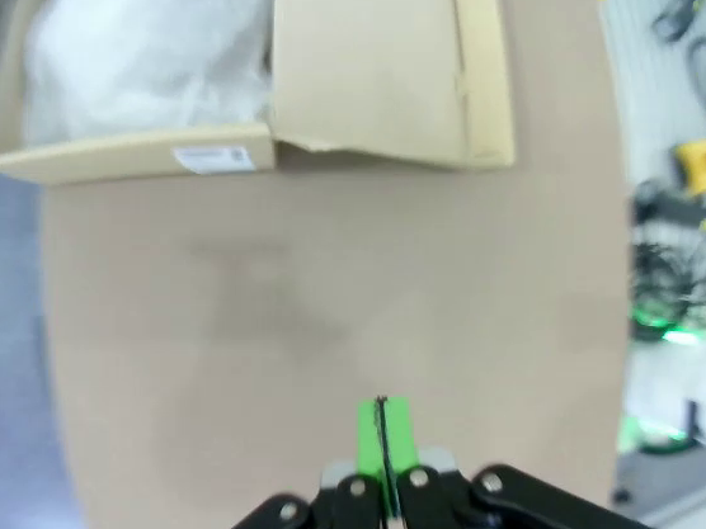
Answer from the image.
Query: Which is closer: the surface at (x=9, y=510), the box at (x=379, y=60)?
Result: box at (x=379, y=60)
Query: Which is further off, the surface at (x=198, y=117) or the surface at (x=335, y=404)?
Result: surface at (x=335, y=404)
Query: camera to the surface at (x=290, y=169) distance pls
Measure in cm. Roughly is fine. Number only.
Result: 39
Query: Distance of the surface at (x=159, y=296) from the lens (cm)? Roughly is fine. Number only.
Result: 38
Query: I need to know which of the surface at (x=151, y=97) and the surface at (x=4, y=330) is farther from the camera.
Result: surface at (x=4, y=330)
